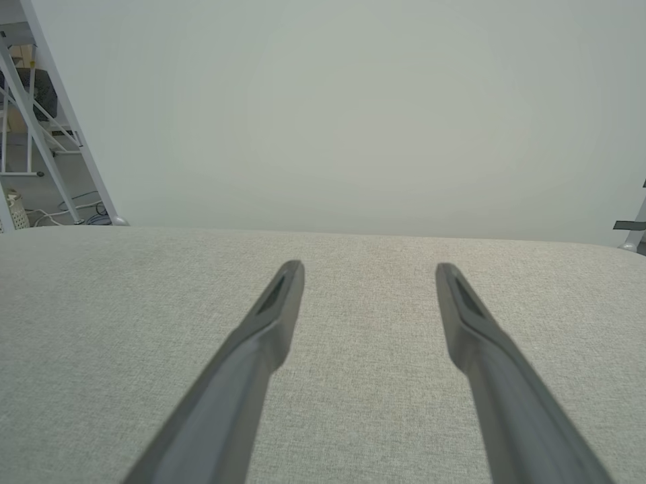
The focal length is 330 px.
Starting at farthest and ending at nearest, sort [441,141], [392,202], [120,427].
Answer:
1. [392,202]
2. [441,141]
3. [120,427]

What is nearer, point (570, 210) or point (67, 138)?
point (570, 210)

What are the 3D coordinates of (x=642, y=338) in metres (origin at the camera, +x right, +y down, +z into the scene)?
(0.298, 0.091, 0.272)

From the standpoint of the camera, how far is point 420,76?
54.5 centimetres

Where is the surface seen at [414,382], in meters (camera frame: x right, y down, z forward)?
(0.071, 0.111, 0.253)

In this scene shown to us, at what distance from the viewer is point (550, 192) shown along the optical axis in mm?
597

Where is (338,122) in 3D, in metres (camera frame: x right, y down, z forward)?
(0.029, -0.225, 0.619)

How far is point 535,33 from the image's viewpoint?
472 mm

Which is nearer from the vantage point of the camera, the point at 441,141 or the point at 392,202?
the point at 441,141

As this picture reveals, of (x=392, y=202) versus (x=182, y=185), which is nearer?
(x=392, y=202)

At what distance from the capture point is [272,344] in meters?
0.083

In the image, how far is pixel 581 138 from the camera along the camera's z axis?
53.5cm

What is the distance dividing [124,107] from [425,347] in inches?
29.49

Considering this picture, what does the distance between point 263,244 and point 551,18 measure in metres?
0.550

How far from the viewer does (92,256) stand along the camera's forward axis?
0.463 metres

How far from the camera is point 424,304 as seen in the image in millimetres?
327

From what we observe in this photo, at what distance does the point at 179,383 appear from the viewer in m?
0.275

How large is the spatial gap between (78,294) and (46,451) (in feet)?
0.614

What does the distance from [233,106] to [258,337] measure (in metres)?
0.654

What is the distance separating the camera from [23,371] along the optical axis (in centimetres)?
30.2

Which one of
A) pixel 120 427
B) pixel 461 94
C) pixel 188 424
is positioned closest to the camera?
pixel 188 424

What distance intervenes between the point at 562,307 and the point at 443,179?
1.222 ft

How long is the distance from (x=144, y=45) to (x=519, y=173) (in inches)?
29.06
